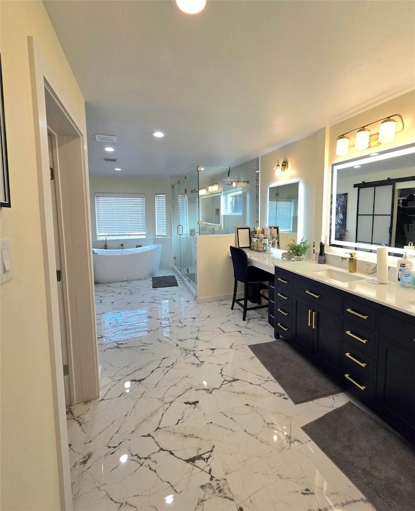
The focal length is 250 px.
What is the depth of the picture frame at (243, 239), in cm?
426.6
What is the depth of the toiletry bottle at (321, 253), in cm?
285.4
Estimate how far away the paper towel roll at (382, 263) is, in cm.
202.7
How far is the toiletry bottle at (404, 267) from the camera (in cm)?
196.5
